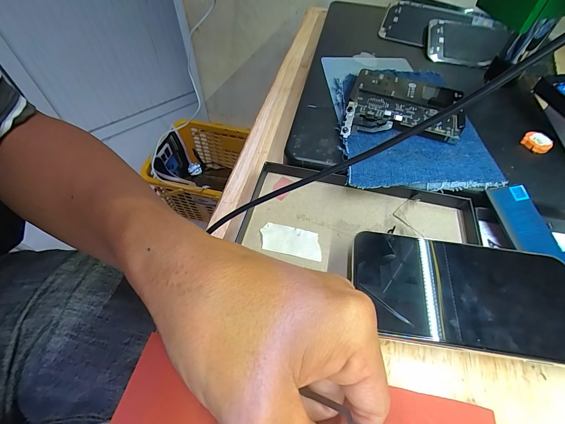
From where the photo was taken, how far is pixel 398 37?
351 millimetres

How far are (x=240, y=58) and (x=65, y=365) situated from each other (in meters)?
0.625

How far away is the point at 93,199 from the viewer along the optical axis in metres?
0.159

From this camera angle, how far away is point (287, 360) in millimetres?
107

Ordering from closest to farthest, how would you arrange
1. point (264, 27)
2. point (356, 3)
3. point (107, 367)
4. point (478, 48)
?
1. point (107, 367)
2. point (478, 48)
3. point (356, 3)
4. point (264, 27)

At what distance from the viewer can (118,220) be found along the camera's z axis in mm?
140

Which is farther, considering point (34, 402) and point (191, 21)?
point (191, 21)

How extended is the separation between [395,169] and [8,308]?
1.300ft

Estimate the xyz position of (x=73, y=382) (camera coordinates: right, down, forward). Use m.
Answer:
(-0.205, 0.168, 0.294)

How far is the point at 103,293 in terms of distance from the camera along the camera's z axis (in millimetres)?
308

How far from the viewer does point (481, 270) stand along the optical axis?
17.6cm

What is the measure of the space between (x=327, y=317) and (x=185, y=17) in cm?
71.8

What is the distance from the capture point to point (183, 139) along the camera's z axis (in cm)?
88.3

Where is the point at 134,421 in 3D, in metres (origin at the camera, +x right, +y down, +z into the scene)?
(-0.074, 0.106, 0.150)

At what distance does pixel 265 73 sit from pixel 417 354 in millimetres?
641

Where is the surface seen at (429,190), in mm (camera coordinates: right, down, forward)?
(120, -18, 227)

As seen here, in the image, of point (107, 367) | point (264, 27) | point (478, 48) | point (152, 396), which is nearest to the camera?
point (152, 396)

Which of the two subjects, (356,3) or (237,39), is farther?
(237,39)

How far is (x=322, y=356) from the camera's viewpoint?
0.352ft

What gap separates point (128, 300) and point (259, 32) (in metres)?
0.564

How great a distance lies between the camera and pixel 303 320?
0.358ft

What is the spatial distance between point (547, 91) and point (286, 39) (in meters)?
0.474
